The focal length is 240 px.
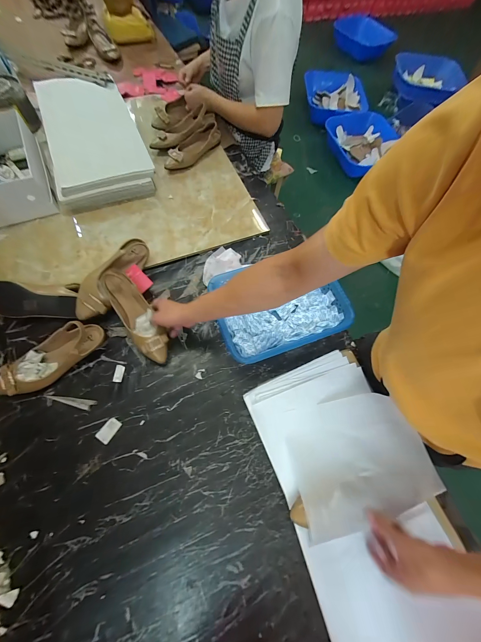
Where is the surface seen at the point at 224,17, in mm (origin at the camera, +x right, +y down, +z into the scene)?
(-51, -899, 689)

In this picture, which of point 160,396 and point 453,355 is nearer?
point 453,355

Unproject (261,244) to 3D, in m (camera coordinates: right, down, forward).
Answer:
(0.066, -0.249, 0.774)

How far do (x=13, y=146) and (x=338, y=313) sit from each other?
3.818ft

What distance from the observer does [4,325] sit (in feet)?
1.966

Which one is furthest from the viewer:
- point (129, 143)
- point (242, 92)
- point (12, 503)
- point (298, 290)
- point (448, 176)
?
point (129, 143)

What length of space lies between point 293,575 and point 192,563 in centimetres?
20.2

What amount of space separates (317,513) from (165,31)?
116.32 inches

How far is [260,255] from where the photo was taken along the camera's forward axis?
0.755 meters

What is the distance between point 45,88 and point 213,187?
0.729 metres

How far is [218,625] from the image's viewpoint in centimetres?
46.4

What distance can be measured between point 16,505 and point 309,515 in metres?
0.594

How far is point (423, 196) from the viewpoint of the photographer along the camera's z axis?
193 millimetres

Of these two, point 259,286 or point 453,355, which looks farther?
point 259,286

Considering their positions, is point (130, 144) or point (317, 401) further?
point (130, 144)

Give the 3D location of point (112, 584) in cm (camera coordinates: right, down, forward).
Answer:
(-24.8, 50.2, 46.9)

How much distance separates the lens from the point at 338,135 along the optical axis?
200.3 centimetres

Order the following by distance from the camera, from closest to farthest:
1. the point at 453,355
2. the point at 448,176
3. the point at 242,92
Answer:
1. the point at 448,176
2. the point at 453,355
3. the point at 242,92

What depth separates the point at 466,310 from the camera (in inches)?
8.57

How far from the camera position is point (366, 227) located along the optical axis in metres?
0.253

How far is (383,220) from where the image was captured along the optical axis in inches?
9.28

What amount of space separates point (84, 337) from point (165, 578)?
52.8 centimetres

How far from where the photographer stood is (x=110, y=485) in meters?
0.521
